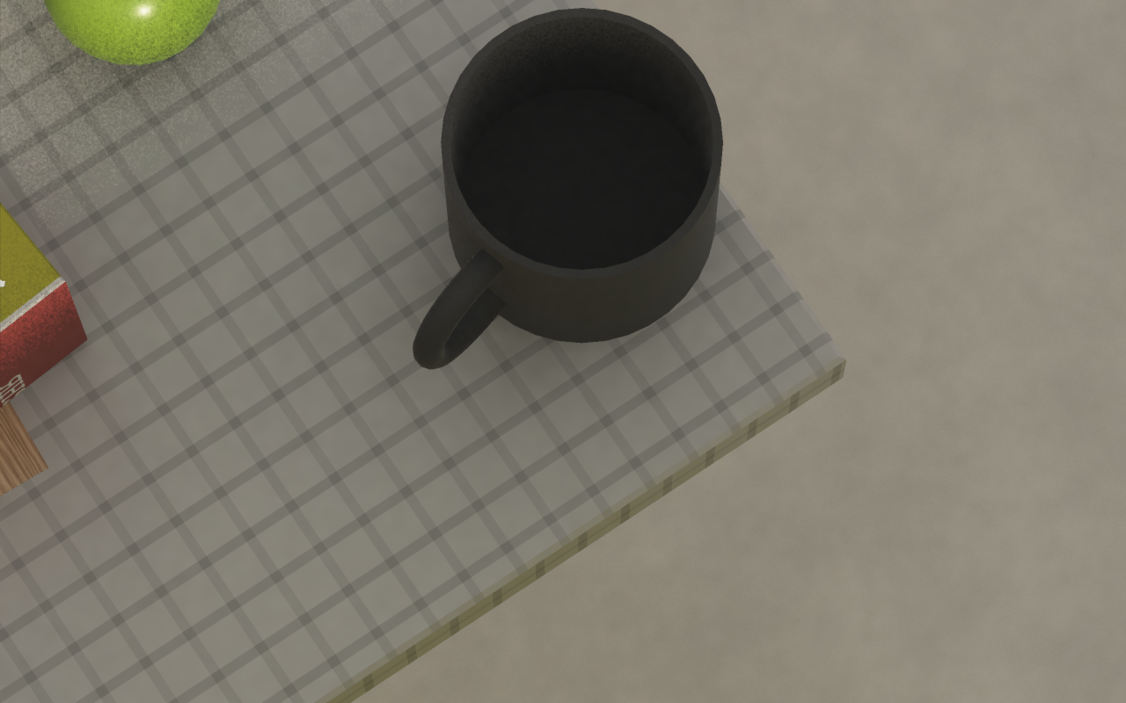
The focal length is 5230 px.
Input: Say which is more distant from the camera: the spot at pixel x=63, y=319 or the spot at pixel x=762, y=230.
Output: the spot at pixel x=762, y=230
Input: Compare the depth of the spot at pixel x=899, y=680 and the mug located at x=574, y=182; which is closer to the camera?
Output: the mug located at x=574, y=182
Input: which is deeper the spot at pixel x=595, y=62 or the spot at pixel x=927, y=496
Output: the spot at pixel x=927, y=496
